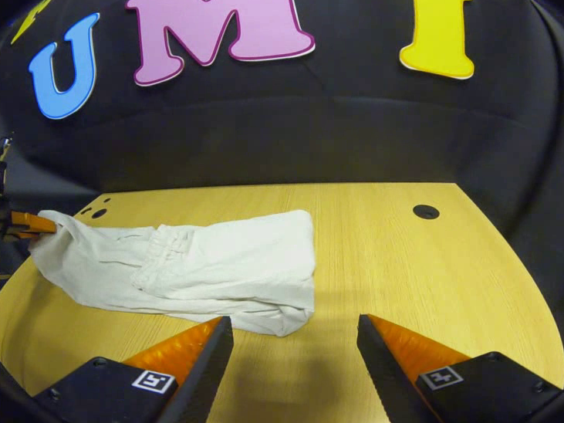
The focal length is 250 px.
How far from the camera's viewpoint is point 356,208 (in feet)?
1.518

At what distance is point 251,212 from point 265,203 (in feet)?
0.139

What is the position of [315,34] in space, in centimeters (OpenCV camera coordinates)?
(5.6, -35.2, 32.2)

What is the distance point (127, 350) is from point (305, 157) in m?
0.514

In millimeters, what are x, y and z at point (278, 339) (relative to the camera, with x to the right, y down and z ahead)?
(-4, 164, 245)

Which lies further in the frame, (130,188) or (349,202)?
(130,188)

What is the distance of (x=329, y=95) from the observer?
0.406 meters

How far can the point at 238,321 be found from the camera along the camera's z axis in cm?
26.4

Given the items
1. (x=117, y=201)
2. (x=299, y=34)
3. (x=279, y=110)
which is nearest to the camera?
(x=299, y=34)

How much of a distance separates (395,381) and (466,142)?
552mm

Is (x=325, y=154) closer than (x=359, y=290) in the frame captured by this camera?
No

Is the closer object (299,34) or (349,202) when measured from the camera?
(299,34)

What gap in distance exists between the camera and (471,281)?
0.256 m

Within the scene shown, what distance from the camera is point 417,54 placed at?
1.016 ft

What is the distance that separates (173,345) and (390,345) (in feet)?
0.360

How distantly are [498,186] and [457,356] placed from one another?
0.544 metres

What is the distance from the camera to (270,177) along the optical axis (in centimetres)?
57.5

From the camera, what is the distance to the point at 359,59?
345 millimetres

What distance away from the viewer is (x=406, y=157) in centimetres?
47.2

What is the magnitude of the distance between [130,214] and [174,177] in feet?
0.548

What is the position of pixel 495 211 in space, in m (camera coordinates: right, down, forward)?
(0.506, -0.003, 0.422)

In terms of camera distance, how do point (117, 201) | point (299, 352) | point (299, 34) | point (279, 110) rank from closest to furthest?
1. point (299, 352)
2. point (299, 34)
3. point (279, 110)
4. point (117, 201)

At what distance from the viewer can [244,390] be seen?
0.613ft
